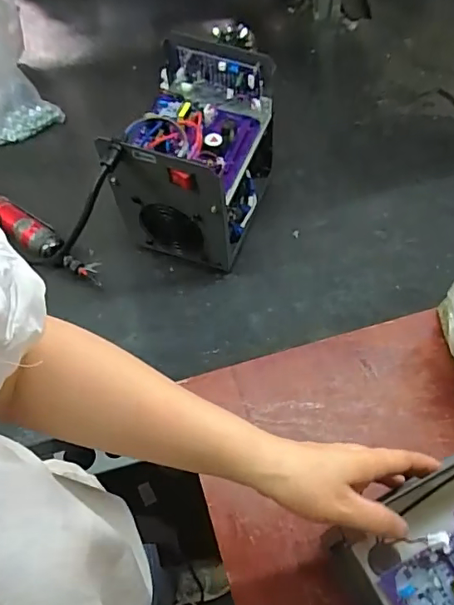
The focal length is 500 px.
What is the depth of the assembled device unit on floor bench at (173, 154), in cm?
67.5
